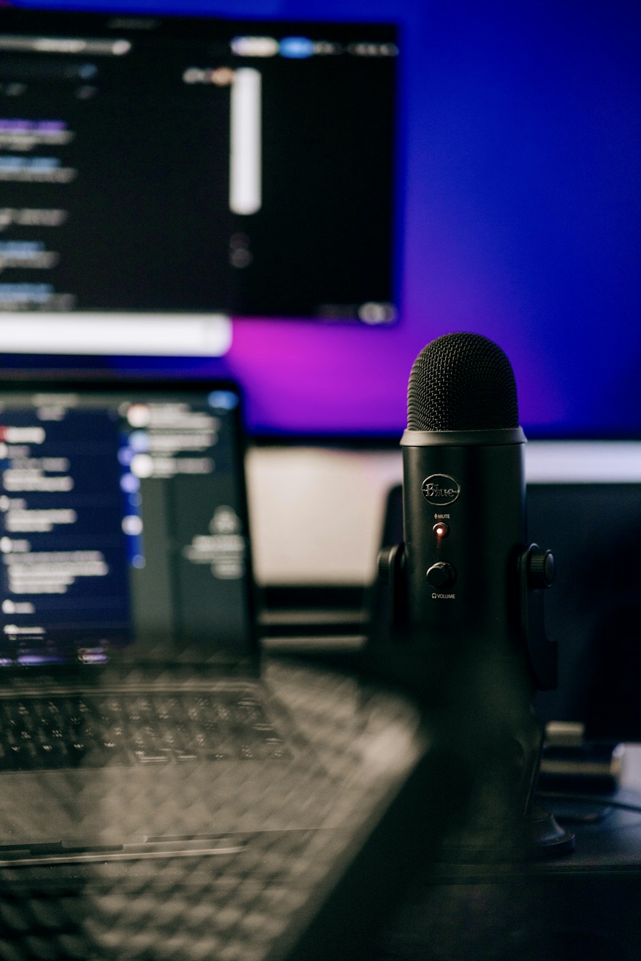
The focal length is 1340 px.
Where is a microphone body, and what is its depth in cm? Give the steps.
Pixel: (464, 497)
Edges: (461, 332), (461, 653)
Apparent size = 653 - 332 = 321 px
Actual size ~ 18.1 cm
Distance from the camera = focal length * actual size / apparent size = 1340 * 18.1 / 321 = 75.6 cm
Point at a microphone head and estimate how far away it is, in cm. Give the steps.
Pixel: (461, 386)
Edges: (407, 386), (515, 386)
Apparent size = 515 - 407 = 108 px
Actual size ~ 6.2 cm
Distance from the camera = focal length * actual size / apparent size = 1340 * 6.2 / 108 = 76.9 cm
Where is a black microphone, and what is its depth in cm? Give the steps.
Pixel: (469, 594)
Edges: (446, 336), (492, 847)
Apparent size = sqrt((492 - 446)**2 + (847 - 336)**2) = 513 px
Actual size ~ 28.9 cm
Distance from the camera = focal length * actual size / apparent size = 1340 * 28.9 / 513 = 75.5 cm
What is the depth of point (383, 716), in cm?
46.8
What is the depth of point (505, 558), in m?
0.76
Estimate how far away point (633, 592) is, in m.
0.97
